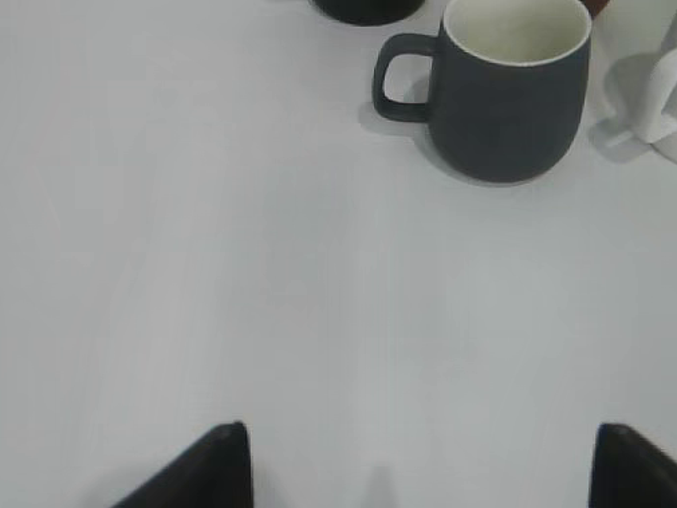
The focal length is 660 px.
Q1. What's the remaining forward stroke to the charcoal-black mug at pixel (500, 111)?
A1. 0.246 m.

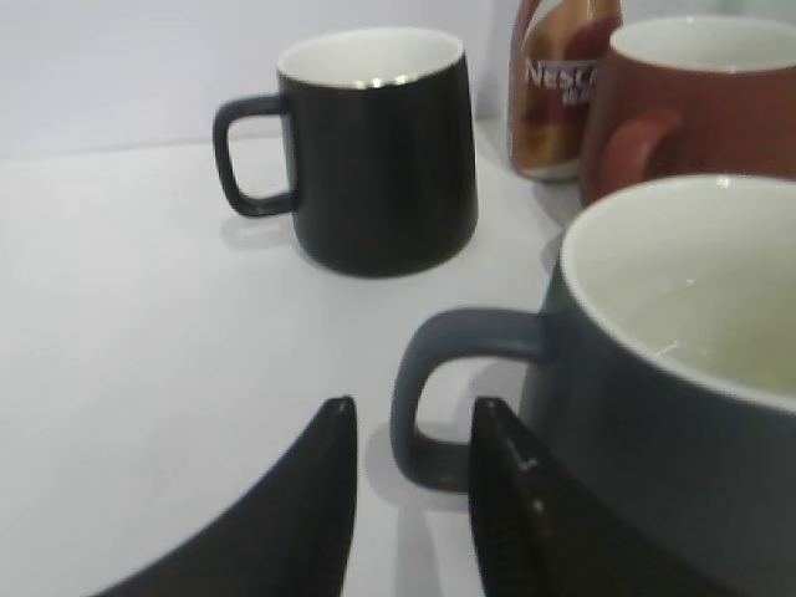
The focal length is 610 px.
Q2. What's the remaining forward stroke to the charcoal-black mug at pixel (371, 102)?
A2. 0.139 m.

